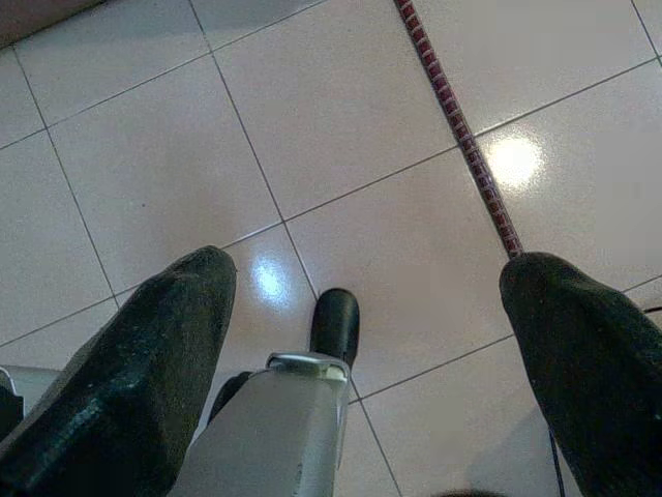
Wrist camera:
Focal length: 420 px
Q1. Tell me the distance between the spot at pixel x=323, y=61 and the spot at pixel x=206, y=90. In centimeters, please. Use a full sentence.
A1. The Euclidean distance from the spot at pixel x=323, y=61 to the spot at pixel x=206, y=90 measures 18.7 centimetres.

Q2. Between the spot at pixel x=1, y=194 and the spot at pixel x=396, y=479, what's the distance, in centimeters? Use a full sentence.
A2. A string stretched from the spot at pixel x=1, y=194 to the spot at pixel x=396, y=479 would measure 77.0 centimetres.

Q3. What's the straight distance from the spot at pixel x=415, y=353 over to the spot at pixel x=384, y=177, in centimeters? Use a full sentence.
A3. Between the spot at pixel x=415, y=353 and the spot at pixel x=384, y=177, the distance is 27.1 centimetres.

